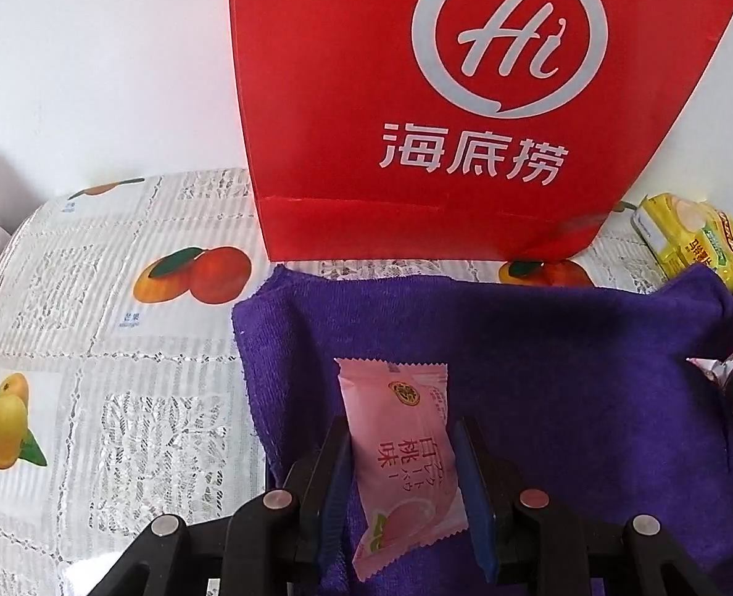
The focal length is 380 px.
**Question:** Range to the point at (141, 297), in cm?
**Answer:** about 21.2 centimeters

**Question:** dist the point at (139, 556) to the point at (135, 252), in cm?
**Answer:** about 23.4 centimeters

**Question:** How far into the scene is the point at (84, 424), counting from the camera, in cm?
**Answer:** about 15.8 centimeters

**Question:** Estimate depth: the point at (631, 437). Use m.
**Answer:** about 0.169 meters

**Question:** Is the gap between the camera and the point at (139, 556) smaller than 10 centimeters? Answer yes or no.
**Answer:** yes

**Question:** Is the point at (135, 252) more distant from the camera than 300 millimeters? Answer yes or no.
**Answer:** no

